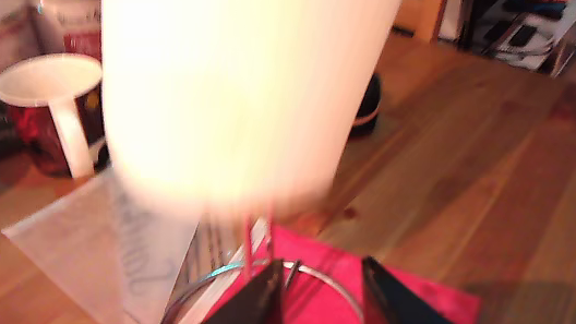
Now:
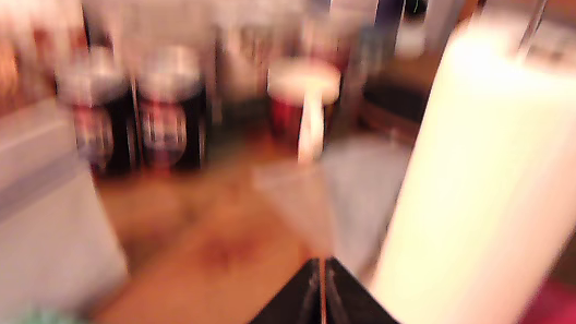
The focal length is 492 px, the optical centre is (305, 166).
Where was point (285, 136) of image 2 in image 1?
[44, 149]
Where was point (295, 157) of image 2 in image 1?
[67, 173]
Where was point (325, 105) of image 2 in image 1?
[80, 97]
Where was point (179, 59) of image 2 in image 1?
out of view
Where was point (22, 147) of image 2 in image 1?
out of view
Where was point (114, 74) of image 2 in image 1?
out of view
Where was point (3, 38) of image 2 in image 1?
out of view
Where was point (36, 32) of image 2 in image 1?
out of view
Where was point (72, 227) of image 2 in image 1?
out of view
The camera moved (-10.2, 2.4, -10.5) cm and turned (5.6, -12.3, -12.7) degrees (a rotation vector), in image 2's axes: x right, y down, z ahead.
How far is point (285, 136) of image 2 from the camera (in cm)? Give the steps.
Same point in image 1: (44, 149)
Lens distortion: small
With the camera's turn undone = (44, 149) rotated by (-5.6, 12.3, 12.7) degrees = (171, 155)
Disparity in x = 171 − 285 = -114 px
Pixels from centre = 171 − 305 = -134 px
Depth = (focal length × move right − pixels from centre × move ahead) ÷ disparity = (492 × (-10.2) − (-134) × (-10.5)) ÷ (-114) = (-5018.4 − 1407) ÷ (-114) = -6425.4 ÷ (-114) = 56.4 cm
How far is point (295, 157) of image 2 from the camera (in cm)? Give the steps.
Same point in image 1: (67, 173)
Lens distortion: small
With the camera's turn undone = (67, 173) rotated by (-5.6, 12.3, 12.7) degrees = (185, 181)
Disparity in x = 185 − 295 = -110 px
Pixels from centre = 185 − 305 = -120 px
Depth = (focal length × move right − pixels from centre × move ahead) ÷ disparity = (492 × (-10.2) − (-120) × (-10.5)) ÷ (-110) = (-5018.4 − 1260) ÷ (-110) = -6278.4 ÷ (-110) = 57.1 cm
